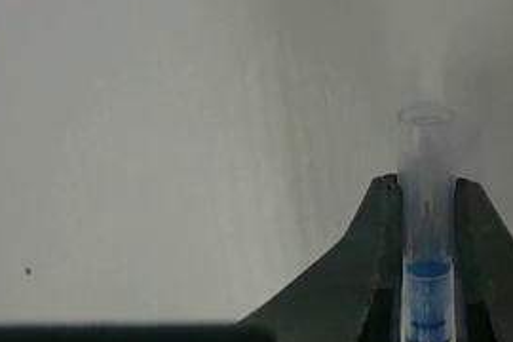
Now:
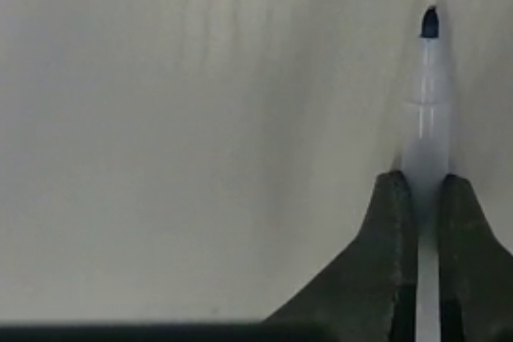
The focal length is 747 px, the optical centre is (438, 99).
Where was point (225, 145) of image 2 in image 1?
out of view
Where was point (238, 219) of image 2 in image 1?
out of view
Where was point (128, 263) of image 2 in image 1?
out of view
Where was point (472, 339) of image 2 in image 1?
on the gripper
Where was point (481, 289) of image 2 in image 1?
on the gripper
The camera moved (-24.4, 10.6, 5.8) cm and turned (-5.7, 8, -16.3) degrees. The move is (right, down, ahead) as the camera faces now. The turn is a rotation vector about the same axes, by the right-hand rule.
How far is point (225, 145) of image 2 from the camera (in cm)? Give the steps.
Match in image 1: out of view, so can't triangulate
Estimated depth ≈ 15.1 cm
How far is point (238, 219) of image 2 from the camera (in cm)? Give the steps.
Match in image 1: out of view, so can't triangulate
Estimated depth ≈ 15.6 cm
